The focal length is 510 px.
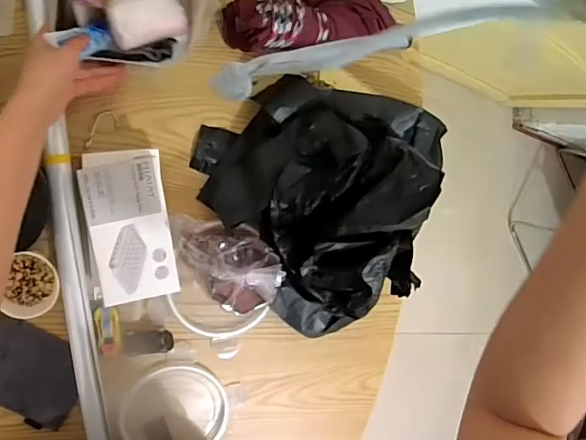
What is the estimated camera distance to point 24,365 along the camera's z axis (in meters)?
0.552

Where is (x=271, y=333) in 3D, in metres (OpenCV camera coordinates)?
(-0.028, 0.149, 0.669)

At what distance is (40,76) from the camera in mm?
386

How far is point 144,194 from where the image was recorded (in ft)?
1.756

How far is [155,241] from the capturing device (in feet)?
1.796

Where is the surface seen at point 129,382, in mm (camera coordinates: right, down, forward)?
(-202, 203, 591)

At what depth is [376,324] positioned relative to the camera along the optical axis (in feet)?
2.436

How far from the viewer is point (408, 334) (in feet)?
6.361

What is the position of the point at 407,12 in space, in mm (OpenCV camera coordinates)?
(194, -318, 735)

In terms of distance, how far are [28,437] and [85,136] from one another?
39.2 centimetres

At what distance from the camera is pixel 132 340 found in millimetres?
586

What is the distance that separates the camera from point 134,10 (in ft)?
1.497

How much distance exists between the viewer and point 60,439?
564 mm
